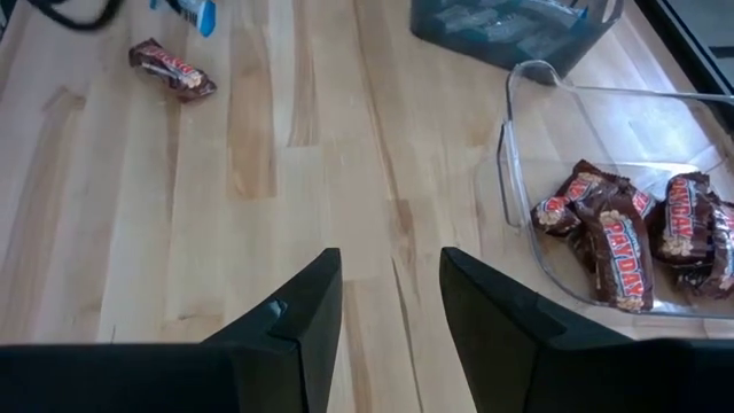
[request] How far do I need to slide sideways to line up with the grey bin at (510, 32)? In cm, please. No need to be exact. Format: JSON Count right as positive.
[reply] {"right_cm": 14}
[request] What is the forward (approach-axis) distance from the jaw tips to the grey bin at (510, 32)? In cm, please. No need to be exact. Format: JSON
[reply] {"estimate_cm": 32}
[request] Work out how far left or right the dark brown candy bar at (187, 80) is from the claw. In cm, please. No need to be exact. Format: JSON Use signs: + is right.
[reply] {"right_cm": -18}
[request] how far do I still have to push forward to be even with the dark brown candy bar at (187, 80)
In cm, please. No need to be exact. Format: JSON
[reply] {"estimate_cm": 27}
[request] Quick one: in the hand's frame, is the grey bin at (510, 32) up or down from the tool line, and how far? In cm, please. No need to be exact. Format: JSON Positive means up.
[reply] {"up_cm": 9}
